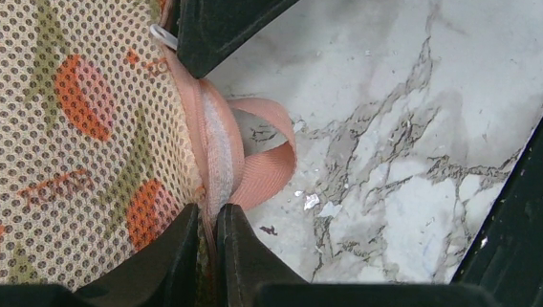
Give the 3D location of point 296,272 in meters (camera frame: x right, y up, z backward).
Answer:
(0.012, -0.057, -0.199)

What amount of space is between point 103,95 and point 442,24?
196 mm

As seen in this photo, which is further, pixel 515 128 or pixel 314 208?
pixel 515 128

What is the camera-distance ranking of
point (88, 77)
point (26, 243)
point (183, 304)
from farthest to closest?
point (88, 77) → point (26, 243) → point (183, 304)

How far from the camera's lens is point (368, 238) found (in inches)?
8.34

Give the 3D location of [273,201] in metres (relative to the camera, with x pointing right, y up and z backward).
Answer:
(0.001, -0.023, -0.202)

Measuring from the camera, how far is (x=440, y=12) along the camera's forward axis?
0.250m

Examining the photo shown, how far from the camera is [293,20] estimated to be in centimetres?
22.3

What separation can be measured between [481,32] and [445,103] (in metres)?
0.053

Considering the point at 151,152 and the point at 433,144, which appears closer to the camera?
the point at 151,152

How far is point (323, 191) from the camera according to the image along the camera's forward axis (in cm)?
21.0

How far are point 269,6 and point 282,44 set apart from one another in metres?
0.074

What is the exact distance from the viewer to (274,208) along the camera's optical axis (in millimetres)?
201

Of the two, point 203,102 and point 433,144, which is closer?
point 203,102

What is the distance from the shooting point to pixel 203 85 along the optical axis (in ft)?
0.531

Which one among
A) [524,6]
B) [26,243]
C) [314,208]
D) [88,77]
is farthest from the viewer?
[524,6]

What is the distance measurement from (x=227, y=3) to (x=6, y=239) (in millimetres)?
103

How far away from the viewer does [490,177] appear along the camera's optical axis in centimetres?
23.8

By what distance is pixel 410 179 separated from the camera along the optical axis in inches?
8.84

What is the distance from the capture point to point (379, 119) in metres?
0.226

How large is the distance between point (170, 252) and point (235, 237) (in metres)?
0.019

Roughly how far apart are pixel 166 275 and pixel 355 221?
0.145 meters

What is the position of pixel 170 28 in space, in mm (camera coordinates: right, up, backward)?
(-40, 49, -161)
